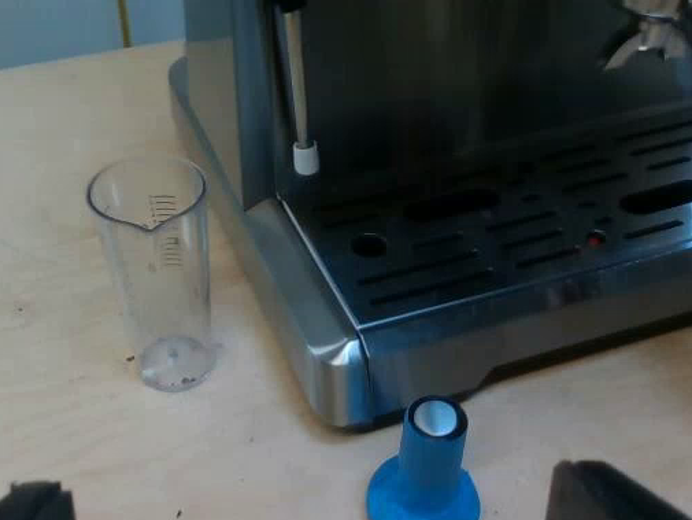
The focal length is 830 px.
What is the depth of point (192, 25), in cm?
46.7
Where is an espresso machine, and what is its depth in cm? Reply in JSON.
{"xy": [496, 203], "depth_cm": 45.7}
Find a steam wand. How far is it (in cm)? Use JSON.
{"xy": [299, 93], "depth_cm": 40.2}
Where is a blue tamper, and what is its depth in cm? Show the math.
Location: (425, 480)
Endpoints: (370, 476), (470, 476)
Apparent size = 470 - 370 = 100 px
Real size ≈ 4.5 cm
Depth = focal length × real size / apparent size = 830 × 4.5 / 100 = 37.4 cm
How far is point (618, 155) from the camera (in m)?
0.48
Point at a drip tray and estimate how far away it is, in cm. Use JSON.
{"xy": [551, 231], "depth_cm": 43.3}
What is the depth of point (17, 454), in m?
0.41
